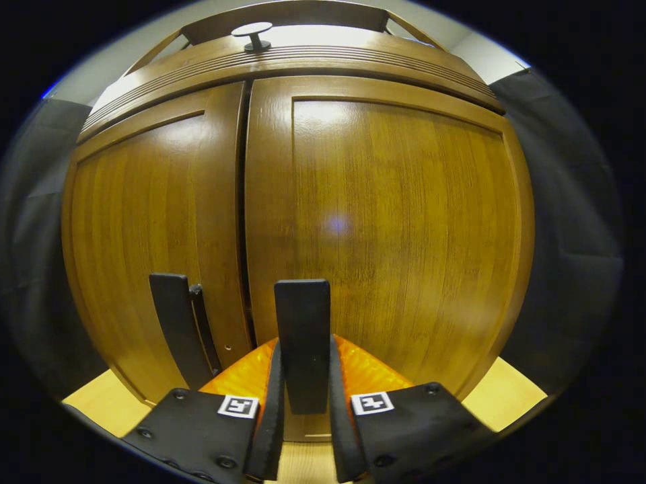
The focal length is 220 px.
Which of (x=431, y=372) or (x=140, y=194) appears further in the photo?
(x=431, y=372)

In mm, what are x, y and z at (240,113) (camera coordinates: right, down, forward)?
(-55, -105, 120)

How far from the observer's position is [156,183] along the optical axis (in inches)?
5.19

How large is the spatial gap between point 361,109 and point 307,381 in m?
0.217

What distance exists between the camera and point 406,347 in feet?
0.550

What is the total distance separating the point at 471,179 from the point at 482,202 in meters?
0.025

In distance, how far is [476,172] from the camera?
15.2 cm

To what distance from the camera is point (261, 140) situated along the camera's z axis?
0.128 metres

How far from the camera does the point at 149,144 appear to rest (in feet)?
0.412

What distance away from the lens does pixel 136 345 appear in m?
0.147

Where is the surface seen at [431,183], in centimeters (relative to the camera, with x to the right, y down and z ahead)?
(8.6, -5.2, 15.0)

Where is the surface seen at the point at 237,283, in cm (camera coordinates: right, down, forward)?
(-5.7, 3.2, 13.5)

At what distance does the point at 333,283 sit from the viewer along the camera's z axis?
15.0 cm

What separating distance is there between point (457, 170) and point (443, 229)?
6.1 centimetres

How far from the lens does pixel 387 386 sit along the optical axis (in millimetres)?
74

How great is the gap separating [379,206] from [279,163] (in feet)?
0.249

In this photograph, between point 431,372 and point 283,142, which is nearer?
point 283,142

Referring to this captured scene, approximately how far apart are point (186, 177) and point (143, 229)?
6.5 cm

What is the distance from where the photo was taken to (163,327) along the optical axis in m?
0.105

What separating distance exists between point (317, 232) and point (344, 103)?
0.380 feet
